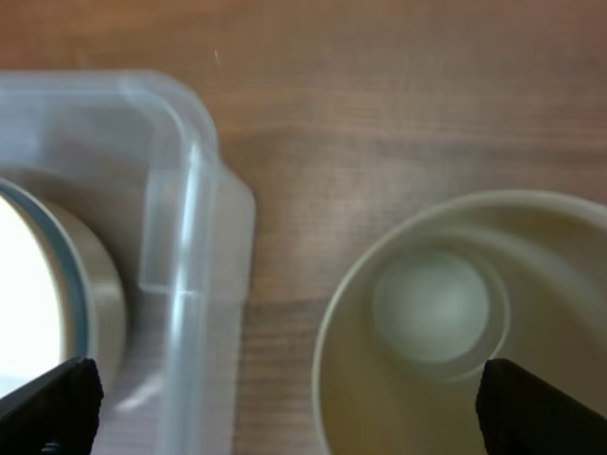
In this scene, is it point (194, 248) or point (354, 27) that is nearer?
point (194, 248)

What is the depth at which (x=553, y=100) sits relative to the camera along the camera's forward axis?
264 millimetres

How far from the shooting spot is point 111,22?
12.19 inches

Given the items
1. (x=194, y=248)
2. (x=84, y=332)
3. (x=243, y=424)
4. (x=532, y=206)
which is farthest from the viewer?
(x=243, y=424)

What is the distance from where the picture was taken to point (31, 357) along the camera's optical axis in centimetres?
26.8

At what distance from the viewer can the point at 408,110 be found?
0.906 feet

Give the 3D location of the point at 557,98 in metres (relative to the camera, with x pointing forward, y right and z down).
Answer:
(0.264, 0.143, -0.073)

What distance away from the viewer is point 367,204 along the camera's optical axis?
0.277 m

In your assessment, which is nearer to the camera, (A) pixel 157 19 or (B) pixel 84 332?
(B) pixel 84 332

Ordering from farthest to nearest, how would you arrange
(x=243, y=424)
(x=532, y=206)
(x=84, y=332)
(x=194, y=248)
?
1. (x=243, y=424)
2. (x=84, y=332)
3. (x=194, y=248)
4. (x=532, y=206)

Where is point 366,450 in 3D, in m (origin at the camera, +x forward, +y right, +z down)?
(0.137, 0.018, 0.065)

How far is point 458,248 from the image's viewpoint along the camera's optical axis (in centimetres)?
26.6

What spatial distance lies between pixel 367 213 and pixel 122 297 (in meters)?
0.155

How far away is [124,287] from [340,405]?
0.207 metres

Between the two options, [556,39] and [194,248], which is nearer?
[194,248]

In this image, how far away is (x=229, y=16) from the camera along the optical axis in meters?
0.297

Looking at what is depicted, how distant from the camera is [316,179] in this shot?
28.3 cm

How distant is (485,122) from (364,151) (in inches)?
2.77

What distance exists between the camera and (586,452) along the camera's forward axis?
6.5 cm

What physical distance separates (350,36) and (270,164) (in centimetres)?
9.3

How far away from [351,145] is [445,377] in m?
0.144

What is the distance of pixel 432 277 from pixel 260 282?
10.2cm

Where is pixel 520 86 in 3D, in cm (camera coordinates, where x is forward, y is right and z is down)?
(26.7, 12.4, -8.1)
